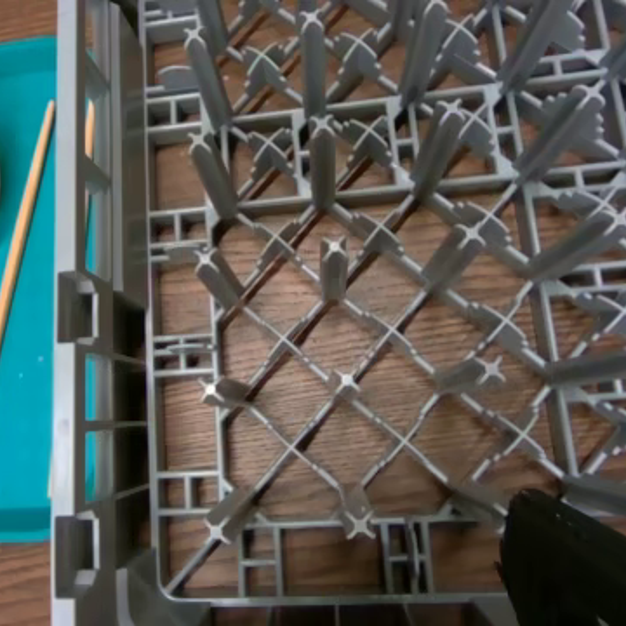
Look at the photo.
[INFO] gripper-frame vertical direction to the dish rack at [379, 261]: down
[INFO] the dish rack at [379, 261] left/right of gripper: right
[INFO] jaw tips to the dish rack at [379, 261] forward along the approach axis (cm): 22.0
